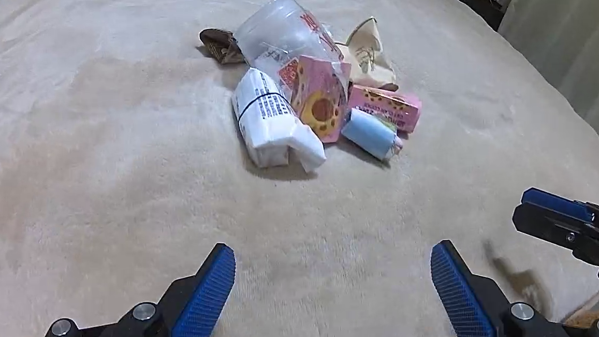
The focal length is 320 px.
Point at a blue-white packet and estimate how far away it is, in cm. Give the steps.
Pixel: (370, 132)
Endpoints: (347, 118), (399, 152)
Span in the image = √((399 − 347)² + (152 − 118)²) = 62 px
Actual span ≈ 4.9 cm
Distance = focal length × actual span / span in the image = 320 × 4.9 / 62 = 25.3 cm
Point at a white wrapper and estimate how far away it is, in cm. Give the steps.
Pixel: (272, 122)
Endpoints: (246, 148), (293, 111)
Span in the image = √((293 − 246)² + (148 − 111)²) = 60 px
Actual span ≈ 3.8 cm
Distance = focal length × actual span / span in the image = 320 × 3.8 / 60 = 20.3 cm
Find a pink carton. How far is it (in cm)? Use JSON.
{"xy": [318, 101], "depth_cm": 22.2}
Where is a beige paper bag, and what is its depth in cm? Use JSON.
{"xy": [367, 55], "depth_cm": 31.1}
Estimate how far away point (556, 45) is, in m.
1.427
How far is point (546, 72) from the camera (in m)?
1.505
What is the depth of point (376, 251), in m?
0.209
